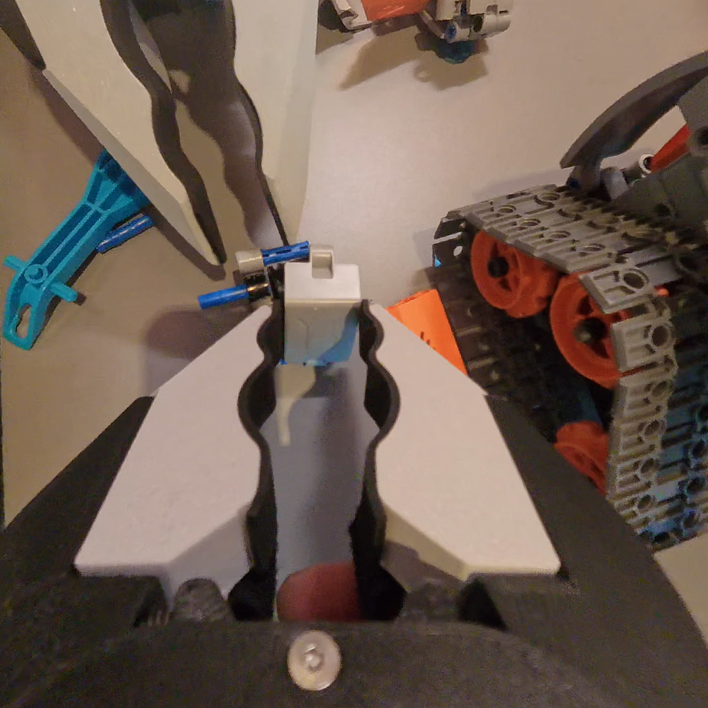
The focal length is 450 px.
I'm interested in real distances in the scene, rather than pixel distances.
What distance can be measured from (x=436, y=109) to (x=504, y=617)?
0.676 ft

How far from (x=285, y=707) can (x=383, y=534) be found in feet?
0.099

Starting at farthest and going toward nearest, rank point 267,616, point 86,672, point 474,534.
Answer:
point 267,616
point 474,534
point 86,672

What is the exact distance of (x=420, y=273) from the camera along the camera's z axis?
0.622 ft

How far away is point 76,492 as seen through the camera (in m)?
0.069

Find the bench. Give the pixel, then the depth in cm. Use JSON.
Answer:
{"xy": [393, 137], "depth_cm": 20.0}

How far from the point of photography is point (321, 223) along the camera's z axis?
18.7 cm

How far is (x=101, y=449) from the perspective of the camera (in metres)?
0.077

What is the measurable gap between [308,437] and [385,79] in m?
0.163

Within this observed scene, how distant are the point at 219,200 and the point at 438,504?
0.511 feet

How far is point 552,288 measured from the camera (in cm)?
15.5

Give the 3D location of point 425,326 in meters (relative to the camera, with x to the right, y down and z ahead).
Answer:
(0.026, -0.011, 0.171)

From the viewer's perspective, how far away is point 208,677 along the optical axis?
0.155 ft

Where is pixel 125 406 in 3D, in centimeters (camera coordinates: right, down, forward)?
(-8.5, 1.9, 16.1)

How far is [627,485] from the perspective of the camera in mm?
125

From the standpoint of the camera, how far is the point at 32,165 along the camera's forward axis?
17.2 cm

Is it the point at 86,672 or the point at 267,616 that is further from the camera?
the point at 267,616

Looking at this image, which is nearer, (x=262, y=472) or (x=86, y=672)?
(x=86, y=672)
